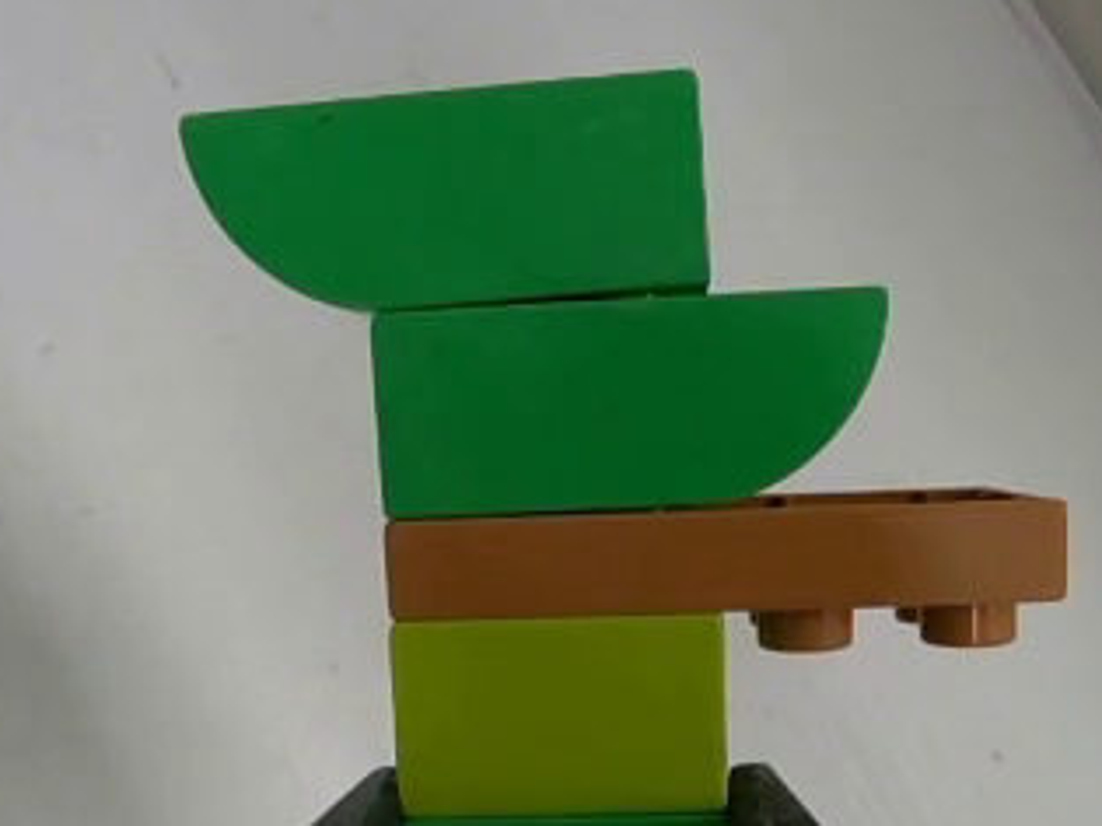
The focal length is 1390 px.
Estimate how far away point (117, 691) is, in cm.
30.0
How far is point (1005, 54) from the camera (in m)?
0.454
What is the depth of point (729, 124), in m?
0.403
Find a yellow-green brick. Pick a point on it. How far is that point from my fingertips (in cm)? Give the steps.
Where the fingertips would meet: at (577, 798), depth ≈ 14.9 cm
Yellow-green brick: at (523, 715), depth ≈ 13.0 cm
Forward = object depth − fingertip depth = 13.0 − 14.9 = -1.9 cm
Right of the fingertips ≈ -0.4 cm
Down from the fingertips ≈ -1.0 cm
Distance = √(forward² + right² + down²) = √((-1.9)² + (-0.4)² + (-1.0)²) = 2.2 cm
